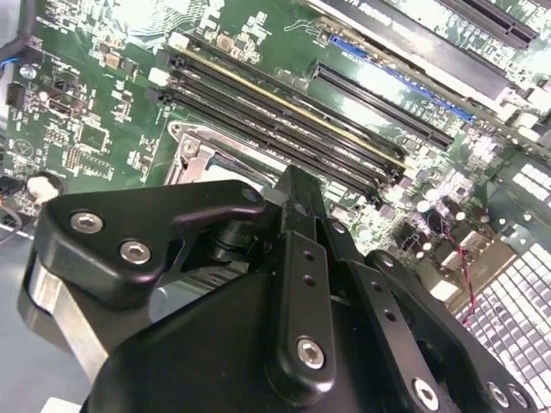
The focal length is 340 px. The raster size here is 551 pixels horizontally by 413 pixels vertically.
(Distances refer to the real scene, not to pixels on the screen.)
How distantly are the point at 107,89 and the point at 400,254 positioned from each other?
0.221m

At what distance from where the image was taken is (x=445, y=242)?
0.236 meters

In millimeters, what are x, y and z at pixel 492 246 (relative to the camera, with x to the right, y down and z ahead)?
(140, 27, 218)

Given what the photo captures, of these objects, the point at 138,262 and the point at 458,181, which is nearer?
the point at 138,262

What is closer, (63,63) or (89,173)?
(63,63)

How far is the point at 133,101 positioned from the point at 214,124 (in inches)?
1.95

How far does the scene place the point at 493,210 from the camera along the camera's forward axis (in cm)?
22.4

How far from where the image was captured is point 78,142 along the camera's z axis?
215 mm

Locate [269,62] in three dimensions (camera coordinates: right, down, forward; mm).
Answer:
(-2, -78, 188)

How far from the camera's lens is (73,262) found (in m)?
0.067

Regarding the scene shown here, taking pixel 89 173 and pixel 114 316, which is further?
pixel 89 173

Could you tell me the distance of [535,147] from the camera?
0.135 meters

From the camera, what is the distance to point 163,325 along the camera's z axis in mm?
66

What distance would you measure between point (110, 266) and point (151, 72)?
5.48 inches

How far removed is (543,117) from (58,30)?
10.96 inches

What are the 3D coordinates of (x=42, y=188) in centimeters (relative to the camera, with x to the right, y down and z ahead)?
(-15.5, -1.0, 22.6)

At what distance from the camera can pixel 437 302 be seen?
0.358ft

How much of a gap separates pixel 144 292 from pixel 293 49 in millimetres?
157

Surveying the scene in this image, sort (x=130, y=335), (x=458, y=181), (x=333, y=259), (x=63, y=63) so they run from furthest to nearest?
(x=458, y=181) > (x=63, y=63) > (x=333, y=259) > (x=130, y=335)

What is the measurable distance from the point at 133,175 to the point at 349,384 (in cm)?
19.7

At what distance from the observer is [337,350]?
0.078 meters

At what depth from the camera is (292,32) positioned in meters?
0.180

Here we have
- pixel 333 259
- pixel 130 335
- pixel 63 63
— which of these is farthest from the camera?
pixel 63 63
